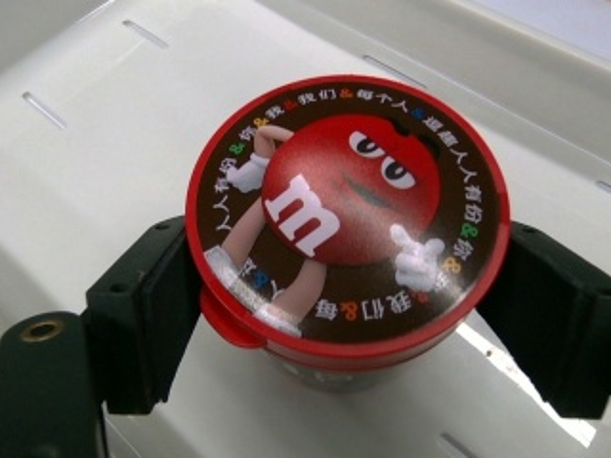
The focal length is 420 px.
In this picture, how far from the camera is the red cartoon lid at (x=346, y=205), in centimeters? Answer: 8.2 centimeters
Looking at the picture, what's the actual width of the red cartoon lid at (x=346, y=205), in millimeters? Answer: 62 millimeters
